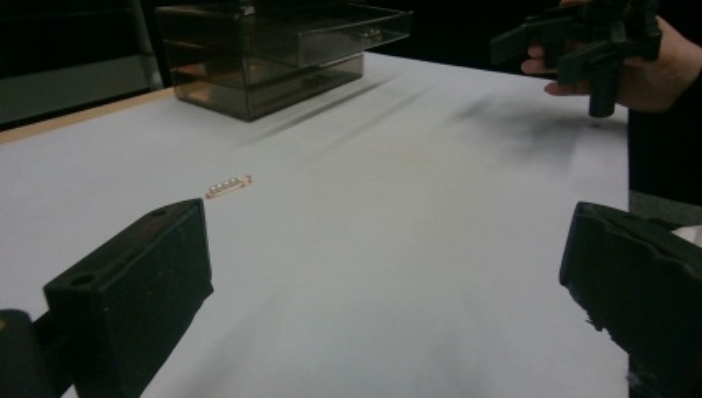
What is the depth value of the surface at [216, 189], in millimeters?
It's 281 millimeters away.
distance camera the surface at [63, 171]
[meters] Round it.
It's 0.30 meters away.
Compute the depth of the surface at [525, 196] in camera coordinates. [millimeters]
The depth is 281 millimeters.
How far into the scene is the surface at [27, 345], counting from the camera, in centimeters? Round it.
5 centimeters, roughly.
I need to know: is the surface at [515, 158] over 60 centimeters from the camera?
No.
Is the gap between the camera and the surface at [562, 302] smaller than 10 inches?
Yes.
